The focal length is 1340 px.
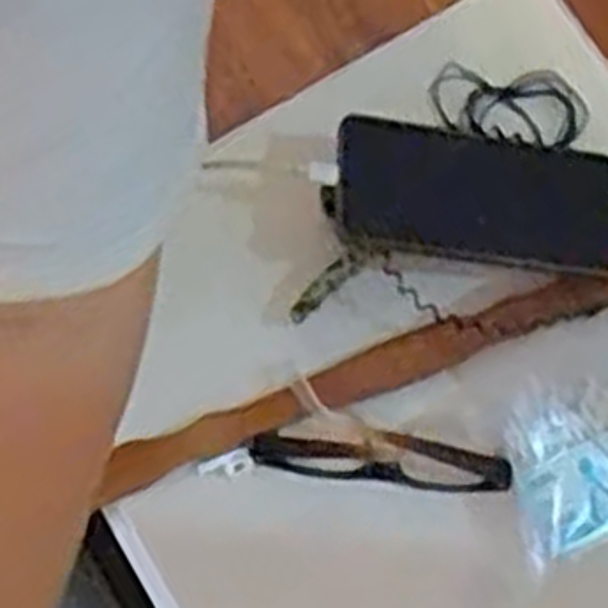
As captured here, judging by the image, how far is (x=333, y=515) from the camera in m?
0.747

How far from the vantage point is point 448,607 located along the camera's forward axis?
0.741 metres

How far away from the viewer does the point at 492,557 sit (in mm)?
745

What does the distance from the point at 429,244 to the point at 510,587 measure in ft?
0.639

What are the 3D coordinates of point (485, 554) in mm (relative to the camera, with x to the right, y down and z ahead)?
(101, 139, 746)

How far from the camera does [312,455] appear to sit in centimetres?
72.8

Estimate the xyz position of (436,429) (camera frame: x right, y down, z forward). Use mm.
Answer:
(71, 67, 717)

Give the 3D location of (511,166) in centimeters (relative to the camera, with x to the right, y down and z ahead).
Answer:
(11.9, -7.9, 76.3)

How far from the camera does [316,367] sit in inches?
28.97

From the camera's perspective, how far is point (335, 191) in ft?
2.415

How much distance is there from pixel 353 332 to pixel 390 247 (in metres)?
0.051

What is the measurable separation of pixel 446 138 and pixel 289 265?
0.117 metres

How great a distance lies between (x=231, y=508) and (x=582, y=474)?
0.190 m

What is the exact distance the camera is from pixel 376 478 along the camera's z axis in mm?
733

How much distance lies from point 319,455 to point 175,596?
0.108 metres

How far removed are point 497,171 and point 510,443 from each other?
158 mm

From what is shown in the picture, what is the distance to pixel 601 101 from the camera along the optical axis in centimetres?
77.4

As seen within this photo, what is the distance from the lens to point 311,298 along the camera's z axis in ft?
2.427
